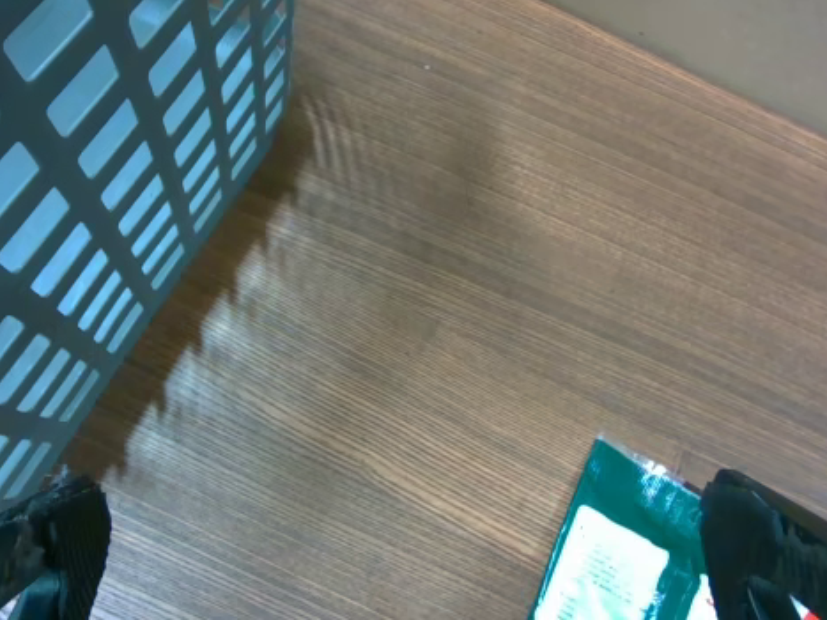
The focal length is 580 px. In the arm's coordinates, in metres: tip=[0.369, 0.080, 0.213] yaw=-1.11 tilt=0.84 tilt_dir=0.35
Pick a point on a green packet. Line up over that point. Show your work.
Green packet: pixel (626, 573)
Going straight down, the gripper lands at: (358, 521)
Error right in the picture ≈ 0.141 m
Error up in the picture ≈ -0.026 m
Picture right, in the arm's axes = (cos(yaw), sin(yaw)) = (cos(-1.11), sin(-1.11)) = (0.445, -0.896)
Picture up, in the arm's axes = (-sin(yaw), cos(yaw)) = (0.896, 0.445)
Move = error right * picture right + error up * picture up = 0.141 * (0.445, -0.896) + (-0.026) * (0.896, 0.445) = (0.039, -0.138) m
Target = tip + move = (0.369, 0.080) + (0.039, -0.138) = (0.408, -0.058) m
Distance to move = sqrt(0.039^2 + (-0.138)^2) = 0.143 m
Lined up to begin with (within 0.02 m)? 0.143 >= 0.02, so no
